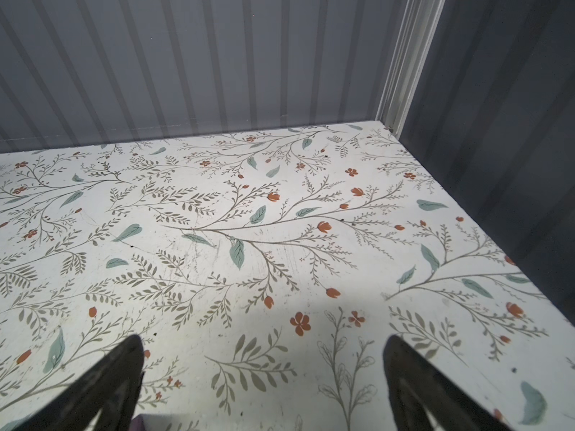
> Is pixel (374, 352) more remote from the camera than pixel (229, 26)?
a) Yes
b) No
b
> What is the true 3D distance from pixel (229, 26) to pixel (155, 98)?
a) 166 millimeters
b) 755 millimeters
c) 275 millimeters
d) 456 millimeters
a
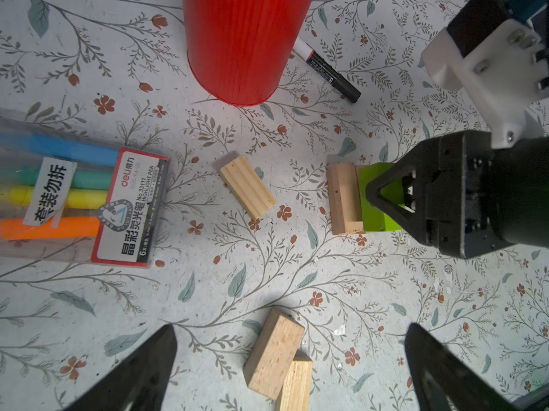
> Is pixel (18, 358) more remote from the camera than pixel (288, 92)?
a) No
b) Yes
a
> What is the true 3D distance from pixel (288, 92) to pixel (319, 242)?
a) 361 millimeters
b) 176 millimeters
c) 739 millimeters
b
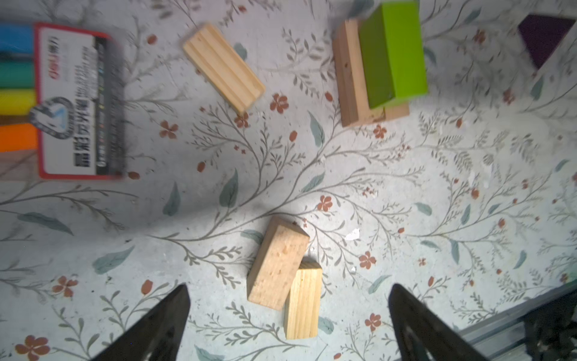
> Is pixel (177, 324) more remote from the camera than pixel (108, 145)?
a) Yes
b) No
b
> What is the true 3D distance from pixel (380, 80) to pixel (178, 318)?
a) 37 millimeters
b) 181 millimeters
c) 62 millimeters
d) 106 millimeters
b
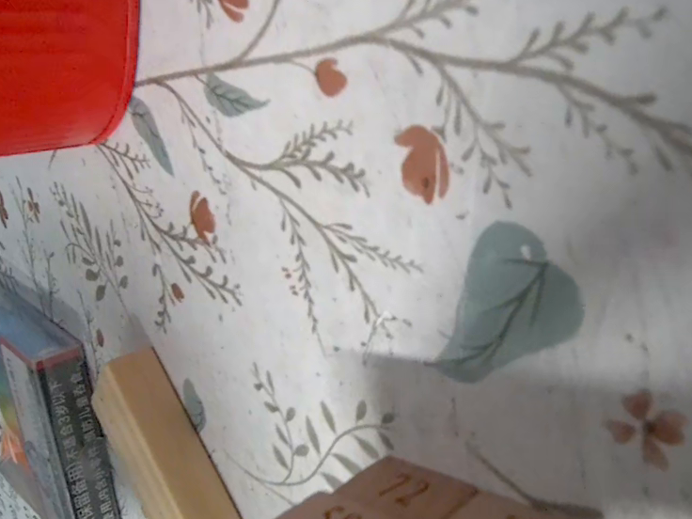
> Is pixel (310, 305) more remote from the camera than pixel (585, 319)?
a) Yes
b) No
a
> What is the true 3D distance from pixel (305, 138) to pixel (598, 306)?
a) 65 millimeters
b) 43 millimeters
c) 97 millimeters
a
